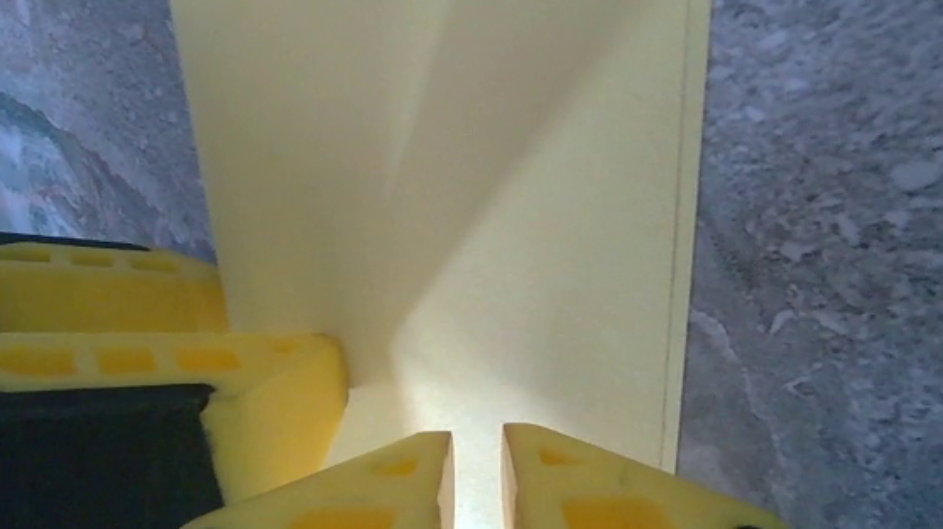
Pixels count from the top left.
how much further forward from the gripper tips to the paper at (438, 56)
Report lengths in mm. 27 mm
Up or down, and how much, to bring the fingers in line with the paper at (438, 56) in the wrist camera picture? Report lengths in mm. 51 mm up
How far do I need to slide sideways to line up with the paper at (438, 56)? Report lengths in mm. 6 mm left
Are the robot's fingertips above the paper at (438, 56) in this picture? no
